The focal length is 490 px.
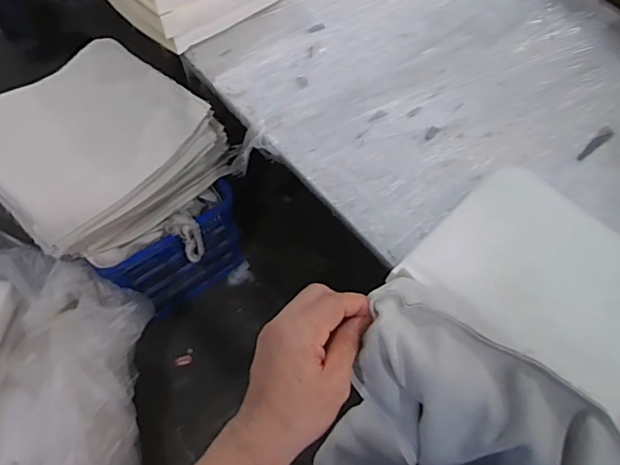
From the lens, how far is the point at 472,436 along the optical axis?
40.5 cm

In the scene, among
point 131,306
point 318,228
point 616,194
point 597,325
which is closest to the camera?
point 597,325

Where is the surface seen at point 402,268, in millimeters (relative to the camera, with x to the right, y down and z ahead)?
(182, 70, 955)

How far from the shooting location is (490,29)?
1350mm

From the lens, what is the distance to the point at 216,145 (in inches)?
53.25

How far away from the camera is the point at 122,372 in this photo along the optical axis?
4.007 feet

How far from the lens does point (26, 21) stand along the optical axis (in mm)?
2085

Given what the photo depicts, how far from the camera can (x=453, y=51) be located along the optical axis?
4.451 feet

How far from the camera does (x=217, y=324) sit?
1.617 meters

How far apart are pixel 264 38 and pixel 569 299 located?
3.311 feet

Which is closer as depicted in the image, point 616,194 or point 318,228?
point 616,194

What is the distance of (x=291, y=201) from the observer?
1.807m

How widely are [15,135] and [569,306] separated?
4.219ft

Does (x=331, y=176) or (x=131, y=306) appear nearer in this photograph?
(x=331, y=176)

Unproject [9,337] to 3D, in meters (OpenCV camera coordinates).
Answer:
(-0.751, 0.263, 1.263)

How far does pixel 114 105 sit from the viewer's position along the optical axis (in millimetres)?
1275

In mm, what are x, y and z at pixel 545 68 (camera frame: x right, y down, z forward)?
(660, -461, 1333)

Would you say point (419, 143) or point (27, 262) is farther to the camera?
point (27, 262)

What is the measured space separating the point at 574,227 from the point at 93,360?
1120 millimetres

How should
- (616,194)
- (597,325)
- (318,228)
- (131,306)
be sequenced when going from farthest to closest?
(318,228) > (131,306) > (616,194) > (597,325)

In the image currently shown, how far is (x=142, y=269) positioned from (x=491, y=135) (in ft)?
3.236

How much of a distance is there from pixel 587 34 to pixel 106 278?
5.103ft

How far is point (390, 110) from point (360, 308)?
0.916 m
